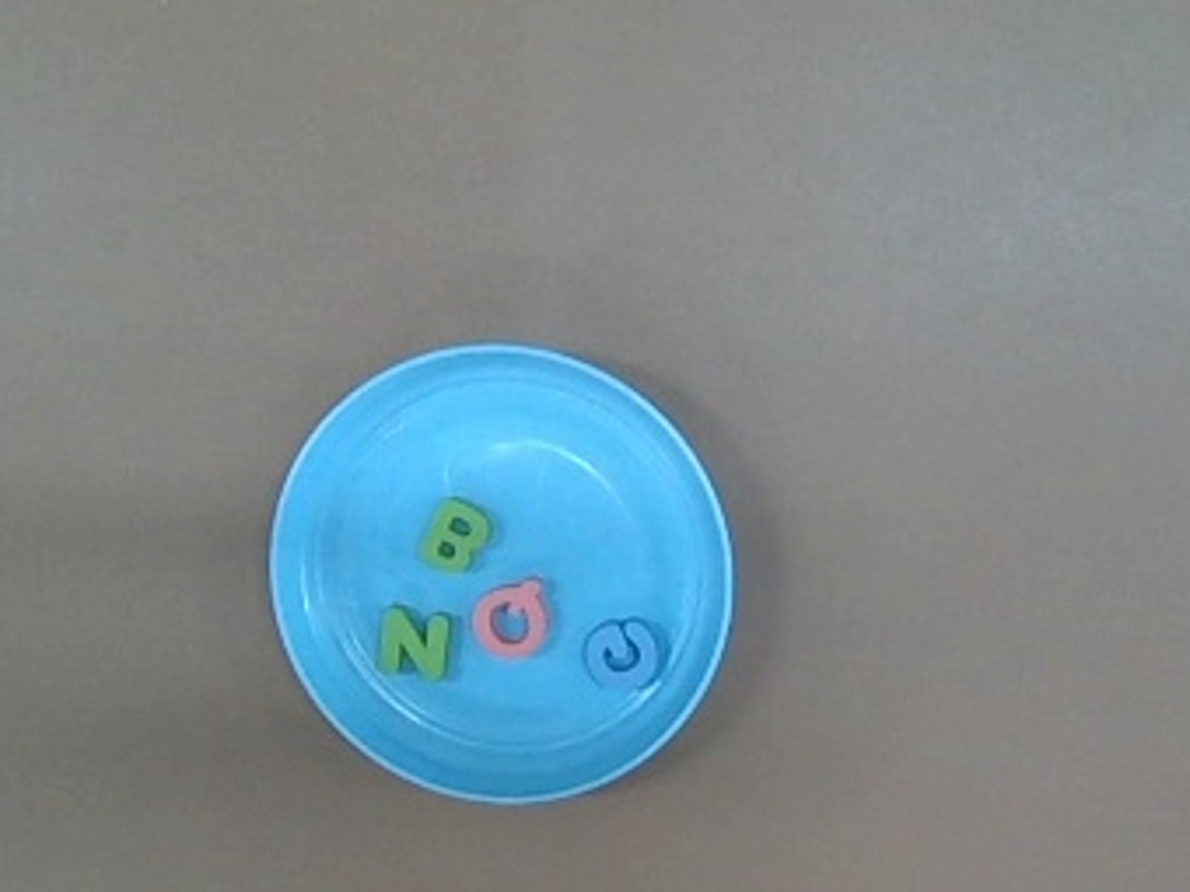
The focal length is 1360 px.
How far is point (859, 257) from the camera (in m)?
0.565
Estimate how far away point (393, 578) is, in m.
0.599
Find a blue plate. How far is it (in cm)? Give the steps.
Location: (505, 554)
Endpoints: (336, 408), (666, 737)
Span in pixels = sqrt((666 - 336)^2 + (737 - 408)^2) = 466 px
Real span ≈ 19.7 cm
Distance from the camera = focal length * real span / span in pixels = 1360 * 19.7 / 466 = 57.5 cm
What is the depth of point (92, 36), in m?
0.560
